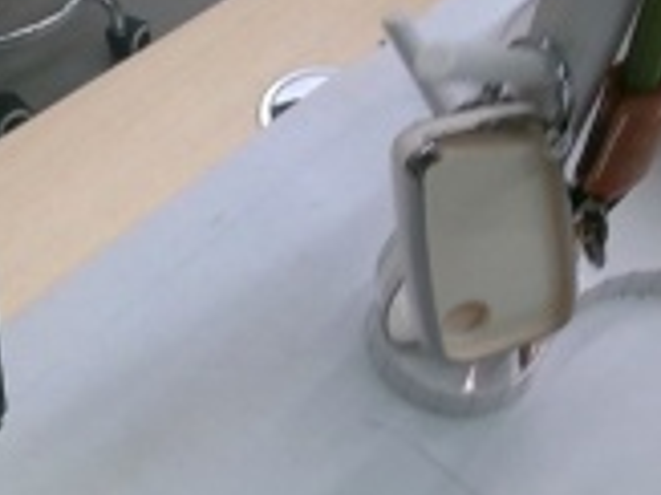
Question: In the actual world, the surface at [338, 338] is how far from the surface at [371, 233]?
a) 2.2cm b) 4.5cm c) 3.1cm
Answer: b

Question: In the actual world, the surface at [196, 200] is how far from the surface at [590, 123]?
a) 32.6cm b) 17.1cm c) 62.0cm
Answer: b

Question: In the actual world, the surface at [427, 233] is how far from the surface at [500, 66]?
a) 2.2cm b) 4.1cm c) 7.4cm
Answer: b

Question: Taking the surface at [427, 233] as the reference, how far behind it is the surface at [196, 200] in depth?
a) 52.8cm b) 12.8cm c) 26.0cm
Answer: b

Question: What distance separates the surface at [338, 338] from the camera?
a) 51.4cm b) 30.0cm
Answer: b

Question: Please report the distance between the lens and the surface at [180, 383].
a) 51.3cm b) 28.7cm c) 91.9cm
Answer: b

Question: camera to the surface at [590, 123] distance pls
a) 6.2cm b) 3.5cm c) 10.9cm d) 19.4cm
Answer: d

